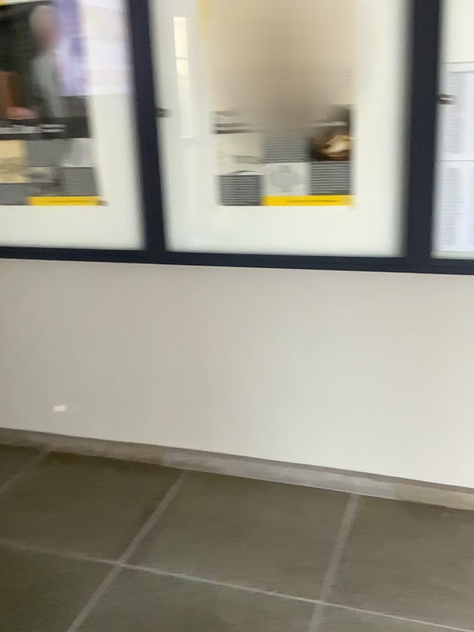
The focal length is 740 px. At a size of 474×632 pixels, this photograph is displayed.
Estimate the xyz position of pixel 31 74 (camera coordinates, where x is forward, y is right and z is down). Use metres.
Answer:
(2.80, -0.79, -0.93)

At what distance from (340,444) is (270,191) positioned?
101 cm

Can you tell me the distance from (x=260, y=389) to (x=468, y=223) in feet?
3.31

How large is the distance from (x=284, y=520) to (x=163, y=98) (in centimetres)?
159

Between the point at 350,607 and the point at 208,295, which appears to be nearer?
the point at 350,607

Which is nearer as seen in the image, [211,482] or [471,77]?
[471,77]

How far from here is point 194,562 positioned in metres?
2.47

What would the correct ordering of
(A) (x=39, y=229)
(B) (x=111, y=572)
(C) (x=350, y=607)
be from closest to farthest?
1. (C) (x=350, y=607)
2. (B) (x=111, y=572)
3. (A) (x=39, y=229)

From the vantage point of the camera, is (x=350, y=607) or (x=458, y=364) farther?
(x=458, y=364)

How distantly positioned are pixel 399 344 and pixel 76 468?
1418 mm

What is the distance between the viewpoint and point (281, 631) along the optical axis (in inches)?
84.9

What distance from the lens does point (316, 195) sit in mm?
2605

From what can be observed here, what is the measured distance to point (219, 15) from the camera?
2521 millimetres

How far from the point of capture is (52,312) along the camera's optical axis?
3136 mm

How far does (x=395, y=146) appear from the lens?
97.7 inches

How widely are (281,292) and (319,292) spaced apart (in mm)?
146

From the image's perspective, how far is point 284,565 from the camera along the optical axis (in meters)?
2.44

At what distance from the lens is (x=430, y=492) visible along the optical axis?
2770 millimetres

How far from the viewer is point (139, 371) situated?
10.1 feet

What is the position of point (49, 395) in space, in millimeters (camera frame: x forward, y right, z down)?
(3257, -830, 354)

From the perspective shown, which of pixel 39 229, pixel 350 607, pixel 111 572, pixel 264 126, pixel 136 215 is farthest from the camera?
pixel 39 229

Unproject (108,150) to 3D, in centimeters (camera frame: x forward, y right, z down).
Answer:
(282, -50, -64)

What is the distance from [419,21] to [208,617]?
194 centimetres
